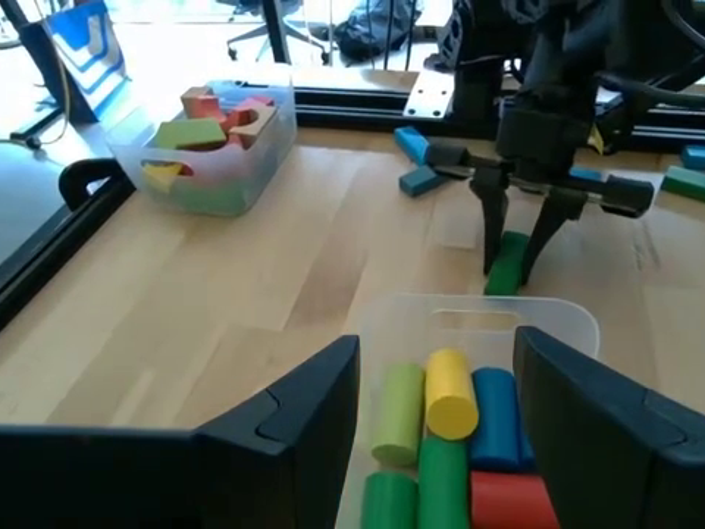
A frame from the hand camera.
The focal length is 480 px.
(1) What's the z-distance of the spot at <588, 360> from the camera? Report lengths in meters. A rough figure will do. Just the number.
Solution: 0.08
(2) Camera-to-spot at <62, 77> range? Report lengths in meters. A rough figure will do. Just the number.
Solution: 2.48
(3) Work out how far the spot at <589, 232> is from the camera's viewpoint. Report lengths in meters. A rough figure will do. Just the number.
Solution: 0.43
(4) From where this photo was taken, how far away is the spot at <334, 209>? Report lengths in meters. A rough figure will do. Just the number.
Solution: 0.49
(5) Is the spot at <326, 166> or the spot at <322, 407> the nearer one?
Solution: spot at <322, 407>
